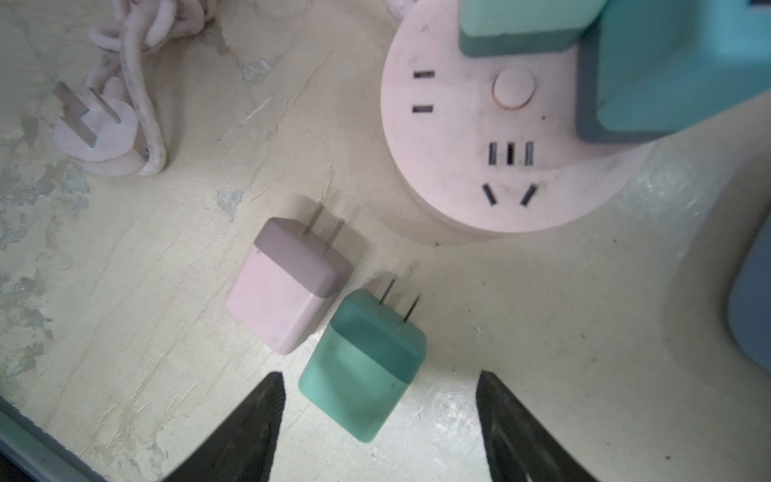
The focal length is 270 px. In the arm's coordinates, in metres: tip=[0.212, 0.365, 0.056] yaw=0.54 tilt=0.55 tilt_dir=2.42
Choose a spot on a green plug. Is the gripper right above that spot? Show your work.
Green plug: at (362, 362)
Spot straight below the gripper: (384, 374)
Offset right in the picture ≈ -0.010 m
Offset up in the picture ≈ 0.003 m
Picture right, in the arm's axes = (cos(yaw), sin(yaw)) = (cos(0.54), sin(0.54)) = (0.858, 0.514)
Picture up, in the arm's axes = (-sin(yaw), cos(yaw)) = (-0.514, 0.858)
Move = offset right × picture right + offset up × picture up = -0.010 × (0.858, 0.514) + 0.003 × (-0.514, 0.858) = (-0.010, -0.003) m
Target = tip + move = (0.212, 0.365) + (-0.010, -0.003) = (0.202, 0.362) m
Length of the move = √((-0.010)² + (-0.003)²) = 0.010 m
Lined up (within 0.02 m)? 0.010 < 0.02, so yes
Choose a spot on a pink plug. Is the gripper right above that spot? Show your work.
Pink plug: at (288, 284)
Spot straight below the gripper: (384, 374)
Offset right in the picture ≈ -0.042 m
Offset up in the picture ≈ 0.033 m
Picture right, in the arm's axes = (cos(yaw), sin(yaw)) = (cos(0.54), sin(0.54)) = (0.858, 0.514)
Picture up, in the arm's axes = (-sin(yaw), cos(yaw)) = (-0.514, 0.858)
Move = offset right × picture right + offset up × picture up = -0.042 × (0.858, 0.514) + 0.033 × (-0.514, 0.858) = (-0.053, 0.007) m
Target = tip + move = (0.212, 0.365) + (-0.053, 0.007) = (0.159, 0.372) m
Length of the move = √((-0.053)² + 0.007²) = 0.053 m
Lined up (within 0.02 m)? 0.053 ≥ 0.02, so no
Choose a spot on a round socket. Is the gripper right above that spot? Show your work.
Round socket: at (500, 199)
Spot straight below the gripper: (384, 374)
Offset right in the picture ≈ 0.044 m
Offset up in the picture ≈ 0.064 m
Picture right, in the arm's axes = (cos(yaw), sin(yaw)) = (cos(0.54), sin(0.54)) = (0.858, 0.514)
Picture up, in the arm's axes = (-sin(yaw), cos(yaw)) = (-0.514, 0.858)
Move = offset right × picture right + offset up × picture up = 0.044 × (0.858, 0.514) + 0.064 × (-0.514, 0.858) = (0.005, 0.078) m
Target = tip + move = (0.212, 0.365) + (0.005, 0.078) = (0.217, 0.443) m
Length of the move = √(0.005² + 0.078²) = 0.078 m
Lined up (within 0.02 m)? 0.078 ≥ 0.02, so no
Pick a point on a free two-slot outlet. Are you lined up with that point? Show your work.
Free two-slot outlet: at (424, 91)
Spot straight below the gripper: (384, 374)
Offset right in the picture ≈ 0.017 m
Offset up in the picture ≈ 0.104 m
Picture right, in the arm's axes = (cos(yaw), sin(yaw)) = (cos(0.54), sin(0.54)) = (0.858, 0.514)
Picture up, in the arm's axes = (-sin(yaw), cos(yaw)) = (-0.514, 0.858)
Move = offset right × picture right + offset up × picture up = 0.017 × (0.858, 0.514) + 0.104 × (-0.514, 0.858) = (-0.039, 0.098) m
Target = tip + move = (0.212, 0.365) + (-0.039, 0.098) = (0.173, 0.463) m
Length of the move = √((-0.039)² + 0.098²) = 0.105 m
Lined up (within 0.02 m)? 0.105 ≥ 0.02, so no
